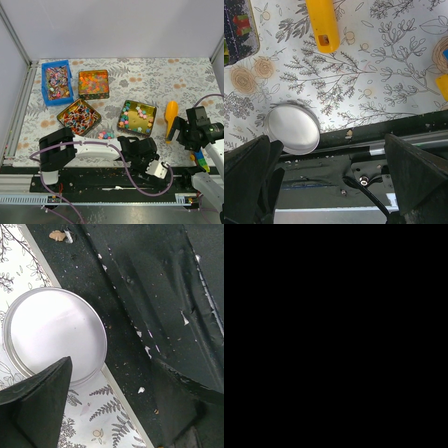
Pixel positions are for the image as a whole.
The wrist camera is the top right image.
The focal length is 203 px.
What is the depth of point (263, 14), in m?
0.23
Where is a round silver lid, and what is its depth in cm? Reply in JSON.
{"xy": [292, 128], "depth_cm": 30.3}
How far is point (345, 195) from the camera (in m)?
0.34
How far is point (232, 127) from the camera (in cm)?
33.7
